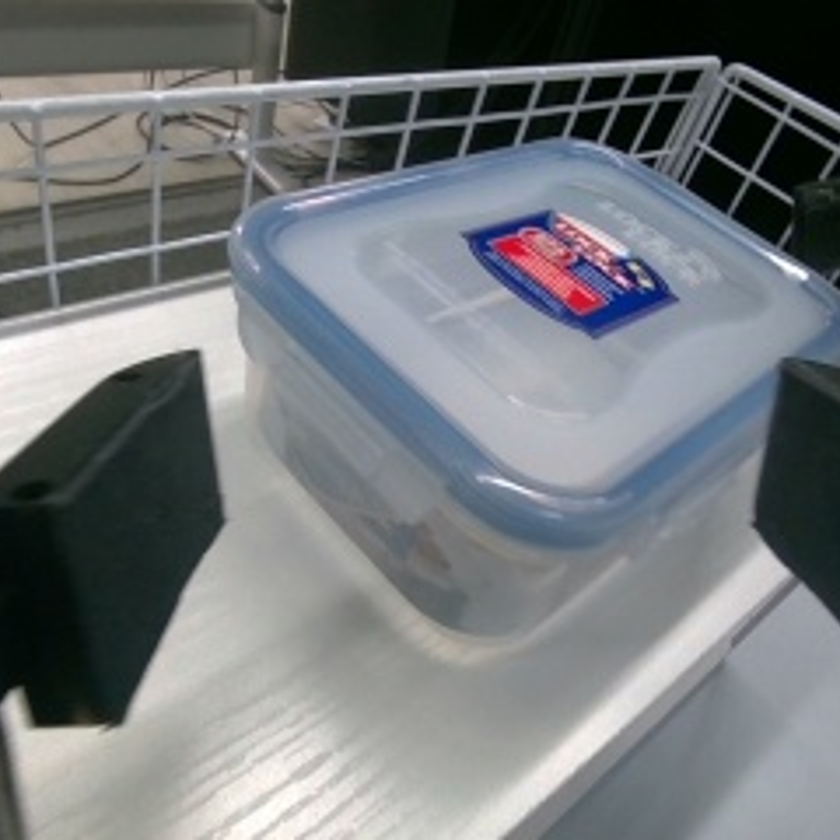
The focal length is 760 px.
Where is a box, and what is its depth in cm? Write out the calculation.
Position in the image: (523, 323)
Endpoints: (300, 194), (700, 506)
Apparent size = √((700 - 300)² + (506 - 194)²) = 507 px
Actual size ≈ 9.9 cm
Distance = focal length · actual size / apparent size = 760 · 9.9 / 507 = 14.8 cm
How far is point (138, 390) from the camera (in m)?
0.09
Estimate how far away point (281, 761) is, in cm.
12.2
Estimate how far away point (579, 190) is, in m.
0.19
